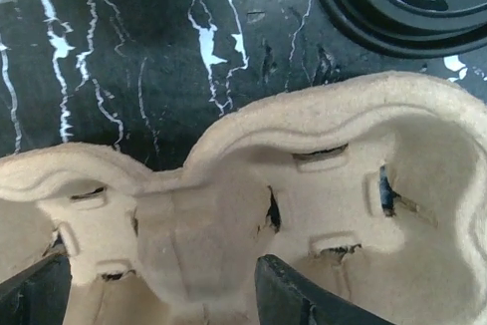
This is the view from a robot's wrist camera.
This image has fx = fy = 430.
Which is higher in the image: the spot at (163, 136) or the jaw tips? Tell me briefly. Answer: In the image, the spot at (163, 136) appears higher than the jaw tips.
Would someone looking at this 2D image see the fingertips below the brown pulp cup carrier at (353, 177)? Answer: Yes.
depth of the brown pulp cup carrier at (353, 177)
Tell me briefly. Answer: 0.17m from the camera.
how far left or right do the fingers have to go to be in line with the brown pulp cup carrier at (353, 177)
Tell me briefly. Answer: 0.08m to the right to line up with the brown pulp cup carrier at (353, 177).
